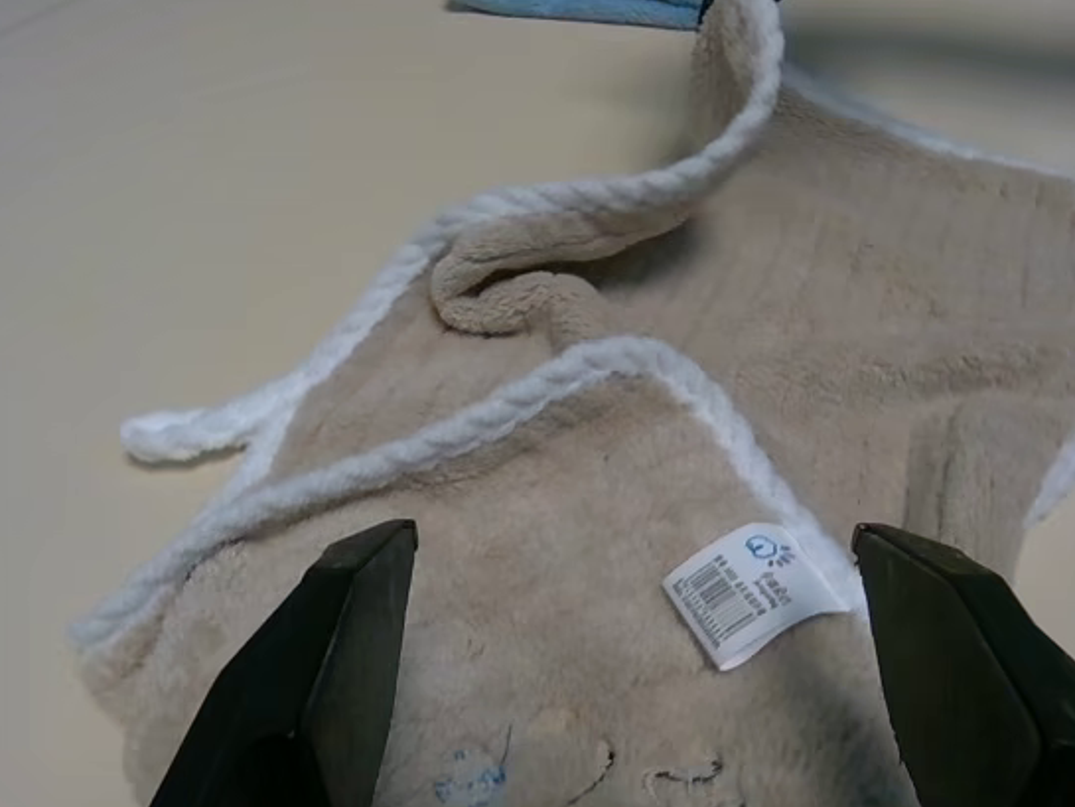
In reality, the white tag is 1in wide.
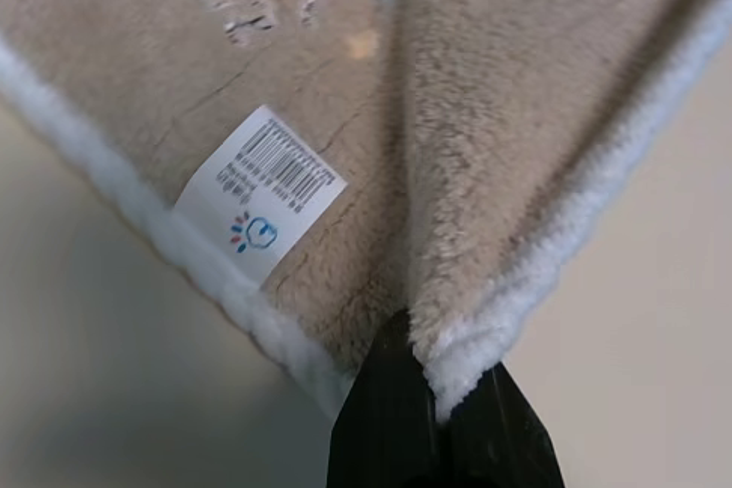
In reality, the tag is 1in wide.
